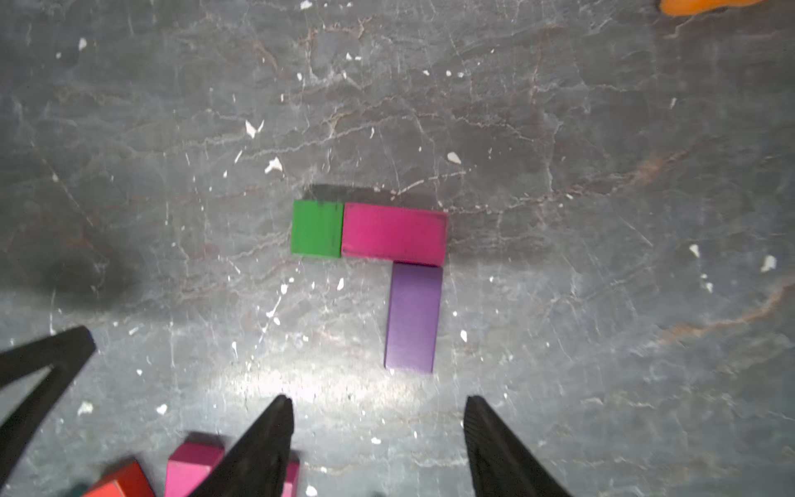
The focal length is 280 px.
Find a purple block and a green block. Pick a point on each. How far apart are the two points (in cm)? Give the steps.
Purple block: pixel (415, 295), depth ~ 16.2 cm
Green block: pixel (316, 216), depth ~ 15.9 cm
Offset in the image plane ~ 7.1 cm
Depth offset = 16.2 - 15.9 = 0.3 cm
Total distance = sqrt(offset in the image plane**2 + depth offset**2) = sqrt(7.1**2 + 0.3**2) = 7.1 cm
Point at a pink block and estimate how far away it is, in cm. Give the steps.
Location: (401, 235)
Edge pixels: (342, 228), (446, 239)
Size in the image = sqrt((446 - 342)**2 + (239 - 228)**2) = 105 px
Physical size ~ 6.0 cm
Depth = focal length * physical size / size in the image = 280 * 6.0 / 105 = 16.0 cm
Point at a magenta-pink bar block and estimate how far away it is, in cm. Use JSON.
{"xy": [296, 466], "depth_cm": 18.4}
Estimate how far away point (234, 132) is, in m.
0.170
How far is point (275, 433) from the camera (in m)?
0.078
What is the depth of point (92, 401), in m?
0.183
